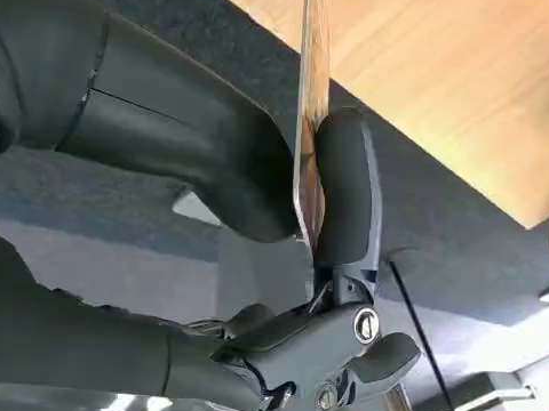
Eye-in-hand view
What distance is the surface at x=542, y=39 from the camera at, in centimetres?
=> 30.4cm
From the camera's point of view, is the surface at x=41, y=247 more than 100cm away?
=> yep
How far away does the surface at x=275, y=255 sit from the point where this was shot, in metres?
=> 1.350m
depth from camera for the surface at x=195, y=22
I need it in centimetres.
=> 111.4cm
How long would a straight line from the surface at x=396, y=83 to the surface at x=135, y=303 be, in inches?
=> 73.3in
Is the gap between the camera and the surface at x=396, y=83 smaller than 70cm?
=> yep
